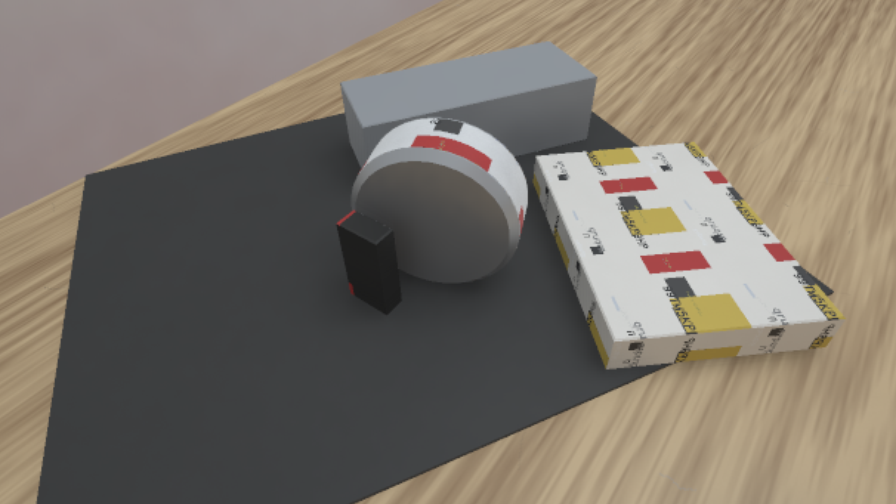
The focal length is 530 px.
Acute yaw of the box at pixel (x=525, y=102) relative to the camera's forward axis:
71°
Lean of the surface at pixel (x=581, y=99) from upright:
0°
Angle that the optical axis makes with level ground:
45°
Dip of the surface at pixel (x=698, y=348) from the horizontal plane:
90°
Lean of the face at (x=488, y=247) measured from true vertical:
0°
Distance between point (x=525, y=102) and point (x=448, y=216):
13.3 cm
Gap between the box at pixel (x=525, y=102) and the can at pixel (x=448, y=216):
4.1 cm
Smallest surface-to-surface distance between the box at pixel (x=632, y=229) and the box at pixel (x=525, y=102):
3.1 cm
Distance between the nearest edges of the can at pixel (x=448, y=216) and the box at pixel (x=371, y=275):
0.4 cm
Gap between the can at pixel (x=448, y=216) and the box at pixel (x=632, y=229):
2.5 cm
